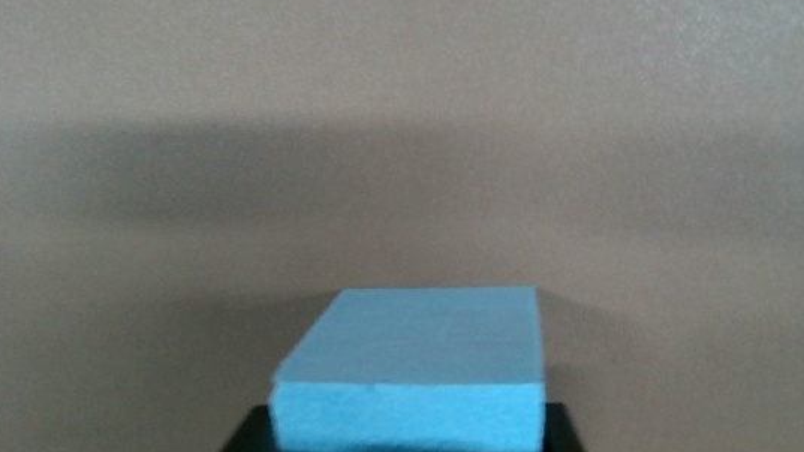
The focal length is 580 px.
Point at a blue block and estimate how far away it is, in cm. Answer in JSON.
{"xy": [409, 394], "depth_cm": 11.9}
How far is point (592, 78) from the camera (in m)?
0.160
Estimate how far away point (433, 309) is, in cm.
15.9
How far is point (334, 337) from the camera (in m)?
0.143
